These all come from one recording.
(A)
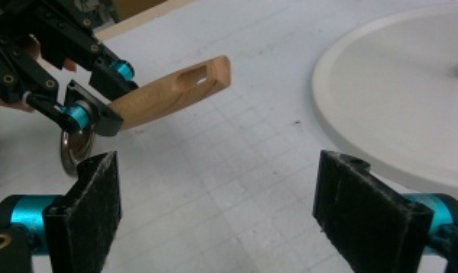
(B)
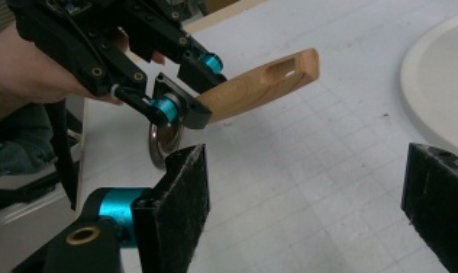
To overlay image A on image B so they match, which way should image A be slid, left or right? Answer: right
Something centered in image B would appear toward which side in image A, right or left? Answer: left
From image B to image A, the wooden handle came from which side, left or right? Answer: right
